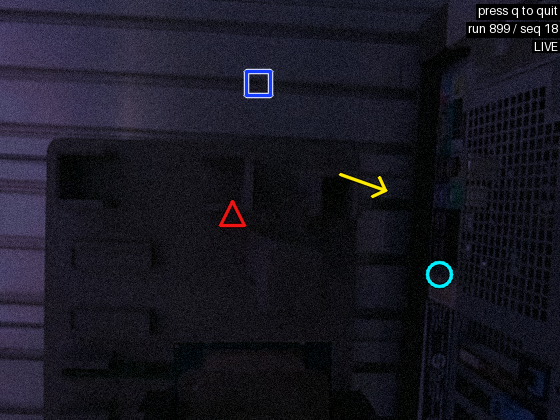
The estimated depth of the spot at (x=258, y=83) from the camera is 37.3 cm.
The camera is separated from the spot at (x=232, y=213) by 36.6 cm.
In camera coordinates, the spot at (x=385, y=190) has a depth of 38.8 cm.
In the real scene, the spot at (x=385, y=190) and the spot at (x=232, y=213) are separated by 11.1 cm, point to point.
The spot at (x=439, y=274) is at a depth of 35.9 cm.
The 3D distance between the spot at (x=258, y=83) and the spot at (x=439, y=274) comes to 17.9 cm.
